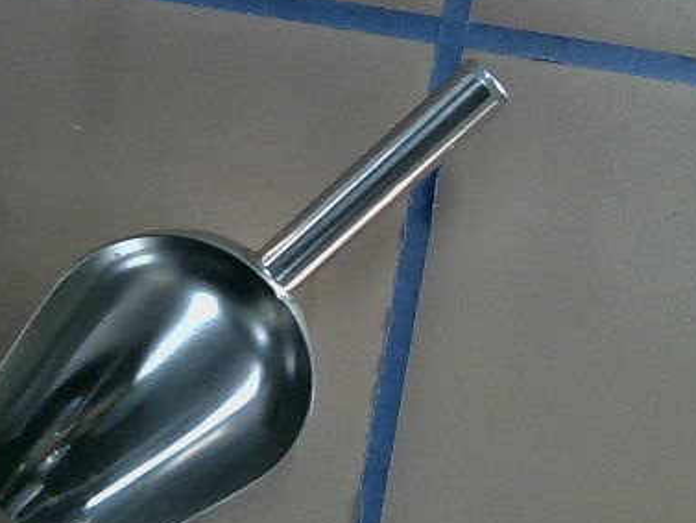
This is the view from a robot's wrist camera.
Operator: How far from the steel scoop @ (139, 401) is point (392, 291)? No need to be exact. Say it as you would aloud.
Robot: one hundred four millimetres
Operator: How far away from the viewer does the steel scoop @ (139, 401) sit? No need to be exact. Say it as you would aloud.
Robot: two hundred ninety-nine millimetres
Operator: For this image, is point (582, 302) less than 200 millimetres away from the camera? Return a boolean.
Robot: false
